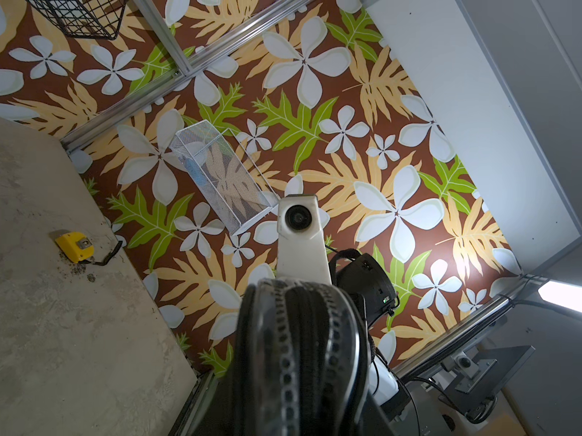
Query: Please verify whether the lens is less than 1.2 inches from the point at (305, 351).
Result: No.
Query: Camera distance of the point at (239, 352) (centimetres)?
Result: Approximately 6.7 centimetres.
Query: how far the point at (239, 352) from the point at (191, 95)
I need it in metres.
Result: They're about 0.809 metres apart.
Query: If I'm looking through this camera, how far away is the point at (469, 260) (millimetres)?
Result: The depth is 728 millimetres.
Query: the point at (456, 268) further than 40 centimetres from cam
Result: Yes.
